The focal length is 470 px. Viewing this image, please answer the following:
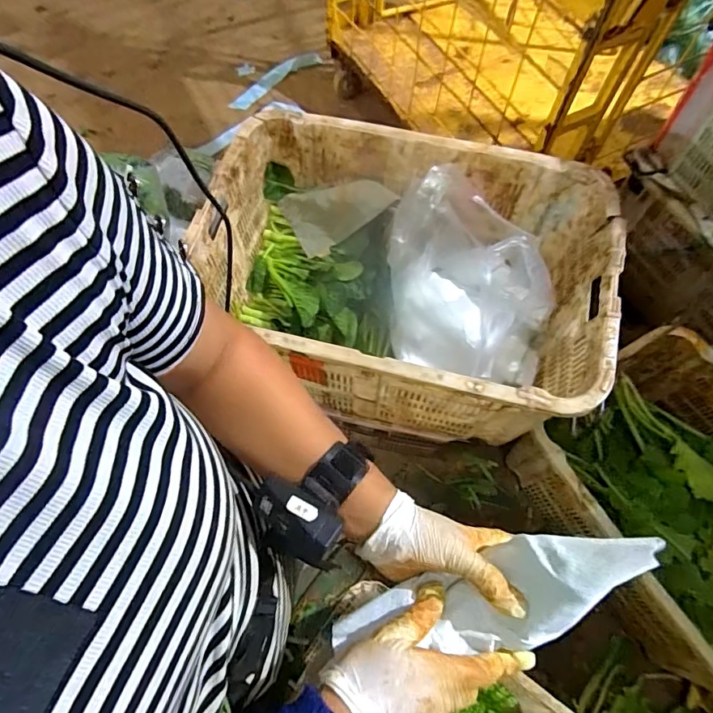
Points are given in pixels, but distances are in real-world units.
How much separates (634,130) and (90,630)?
1854 mm

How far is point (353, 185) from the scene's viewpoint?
37.73 inches

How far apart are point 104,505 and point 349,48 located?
1.881 meters

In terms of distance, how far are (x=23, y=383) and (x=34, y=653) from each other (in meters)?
0.108

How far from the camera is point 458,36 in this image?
1.763 m

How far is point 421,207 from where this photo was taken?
788 mm

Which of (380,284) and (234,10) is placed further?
(234,10)

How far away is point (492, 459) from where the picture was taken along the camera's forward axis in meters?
1.337

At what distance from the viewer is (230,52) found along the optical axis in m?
2.020

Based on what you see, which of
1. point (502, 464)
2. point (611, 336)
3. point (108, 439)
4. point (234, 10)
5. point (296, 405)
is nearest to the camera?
point (108, 439)

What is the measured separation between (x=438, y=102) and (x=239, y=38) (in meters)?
1.056

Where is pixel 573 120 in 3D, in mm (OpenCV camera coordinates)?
(478, -521, 1070)

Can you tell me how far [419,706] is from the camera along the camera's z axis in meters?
0.318

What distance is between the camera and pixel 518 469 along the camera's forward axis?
125.5cm

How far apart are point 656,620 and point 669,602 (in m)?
0.089

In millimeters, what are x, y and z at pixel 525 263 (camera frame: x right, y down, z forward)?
(265, -146, 756)

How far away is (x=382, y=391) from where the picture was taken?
0.807m

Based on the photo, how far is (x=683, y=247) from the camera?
1.145 m

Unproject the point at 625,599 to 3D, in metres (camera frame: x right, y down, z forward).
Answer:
(0.564, 0.511, 1.008)

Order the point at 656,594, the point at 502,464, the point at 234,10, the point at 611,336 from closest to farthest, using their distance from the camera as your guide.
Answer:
the point at 611,336 → the point at 656,594 → the point at 502,464 → the point at 234,10

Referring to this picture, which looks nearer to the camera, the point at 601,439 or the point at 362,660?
the point at 362,660

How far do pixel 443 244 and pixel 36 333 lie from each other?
2.656 feet

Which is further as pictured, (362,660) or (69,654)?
(362,660)
